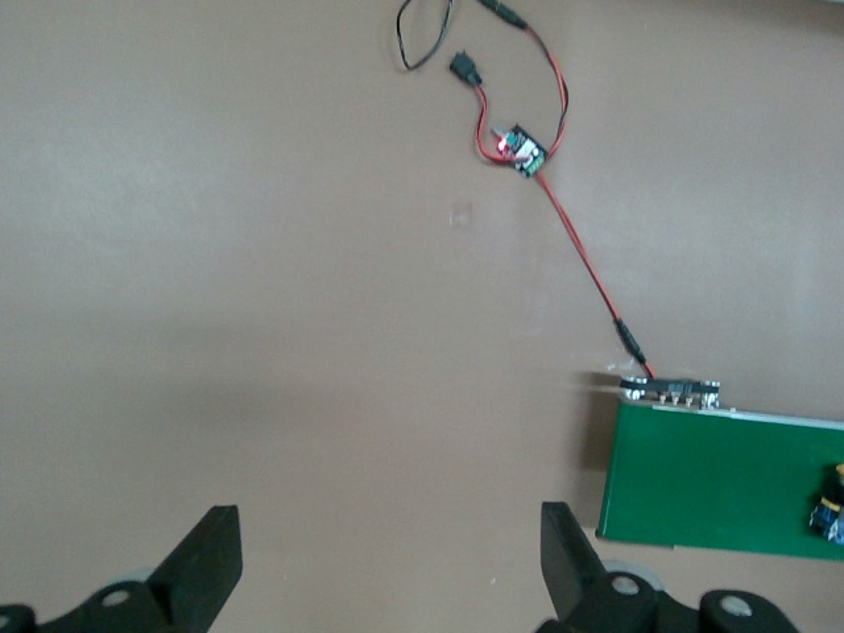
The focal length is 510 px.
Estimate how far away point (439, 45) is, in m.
0.547
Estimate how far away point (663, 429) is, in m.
0.532
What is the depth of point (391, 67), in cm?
54.9
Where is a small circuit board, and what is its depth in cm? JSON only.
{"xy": [517, 145], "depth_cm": 55.3}
